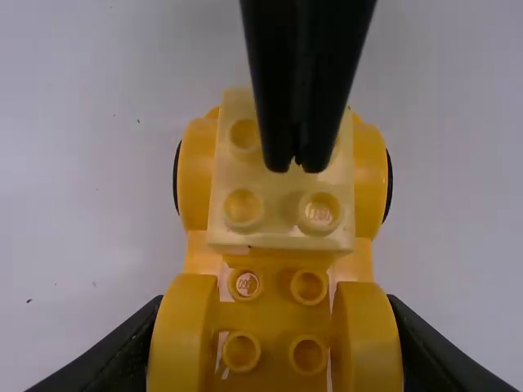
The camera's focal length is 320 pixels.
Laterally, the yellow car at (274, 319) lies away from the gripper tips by 0.1 cm to the right.
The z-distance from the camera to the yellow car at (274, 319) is 7.9 cm.
